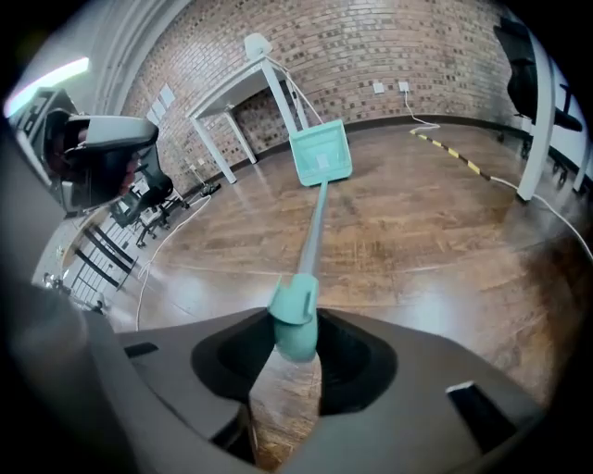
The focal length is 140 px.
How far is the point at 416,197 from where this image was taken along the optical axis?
1.078ft

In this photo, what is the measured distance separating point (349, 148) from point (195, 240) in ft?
3.55

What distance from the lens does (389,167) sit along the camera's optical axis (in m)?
0.49

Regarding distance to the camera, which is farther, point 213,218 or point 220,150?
point 220,150

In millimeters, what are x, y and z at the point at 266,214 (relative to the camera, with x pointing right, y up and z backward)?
(-123, 85, -554)

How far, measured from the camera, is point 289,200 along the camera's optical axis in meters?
0.57

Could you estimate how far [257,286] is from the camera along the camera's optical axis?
0.33 metres

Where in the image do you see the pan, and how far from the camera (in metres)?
[321,155], 0.541 metres

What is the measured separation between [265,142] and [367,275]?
164.9 cm

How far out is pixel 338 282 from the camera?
0.26 m

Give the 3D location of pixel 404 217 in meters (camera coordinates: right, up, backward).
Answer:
(0.276, 0.046, -0.305)

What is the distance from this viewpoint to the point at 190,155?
156.4 cm

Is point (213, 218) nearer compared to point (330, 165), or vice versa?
point (330, 165)

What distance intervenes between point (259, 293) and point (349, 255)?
225 mm

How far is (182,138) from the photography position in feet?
4.50

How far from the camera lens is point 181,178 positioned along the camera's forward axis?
1896mm

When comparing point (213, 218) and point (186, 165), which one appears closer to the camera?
point (213, 218)

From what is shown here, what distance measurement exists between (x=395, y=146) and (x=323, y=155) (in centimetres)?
48.1
